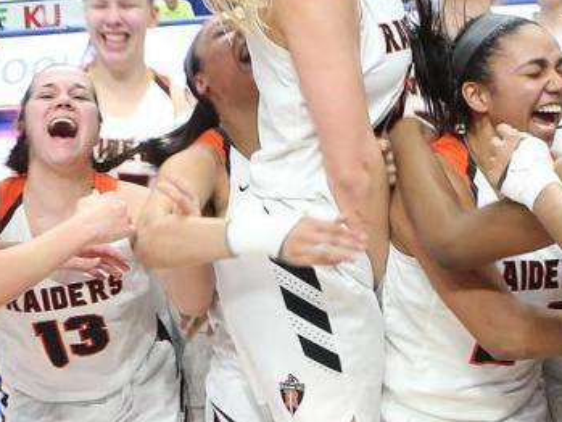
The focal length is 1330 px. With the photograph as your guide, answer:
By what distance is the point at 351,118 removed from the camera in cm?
267

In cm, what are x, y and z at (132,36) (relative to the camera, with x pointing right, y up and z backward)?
(-47, 56, -435)

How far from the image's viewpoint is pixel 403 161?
2.78 meters

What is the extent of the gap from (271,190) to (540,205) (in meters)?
0.75

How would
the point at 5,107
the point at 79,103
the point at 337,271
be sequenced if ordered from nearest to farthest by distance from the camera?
the point at 337,271 → the point at 79,103 → the point at 5,107

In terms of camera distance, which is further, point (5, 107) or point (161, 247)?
point (5, 107)

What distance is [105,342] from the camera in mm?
3528

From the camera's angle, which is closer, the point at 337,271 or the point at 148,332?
the point at 337,271

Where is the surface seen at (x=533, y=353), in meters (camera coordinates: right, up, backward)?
(0.53, -0.30, -2.76)

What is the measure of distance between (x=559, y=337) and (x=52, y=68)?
1501 mm

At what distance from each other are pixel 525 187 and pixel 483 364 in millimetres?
681

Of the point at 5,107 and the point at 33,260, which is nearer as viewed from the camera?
the point at 33,260

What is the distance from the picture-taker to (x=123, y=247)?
3527mm

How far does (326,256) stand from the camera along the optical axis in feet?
8.54

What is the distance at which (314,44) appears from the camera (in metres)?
2.65

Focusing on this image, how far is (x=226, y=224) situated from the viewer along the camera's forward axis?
8.99ft

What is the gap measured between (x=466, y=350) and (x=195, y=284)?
68 centimetres

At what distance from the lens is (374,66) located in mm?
2788

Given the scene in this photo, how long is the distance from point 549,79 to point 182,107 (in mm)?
1898

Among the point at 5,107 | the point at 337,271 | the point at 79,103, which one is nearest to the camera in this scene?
the point at 337,271

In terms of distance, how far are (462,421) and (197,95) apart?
1.04 meters

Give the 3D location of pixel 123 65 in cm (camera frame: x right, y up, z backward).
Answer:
(-51, 47, -437)

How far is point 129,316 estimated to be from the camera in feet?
11.8
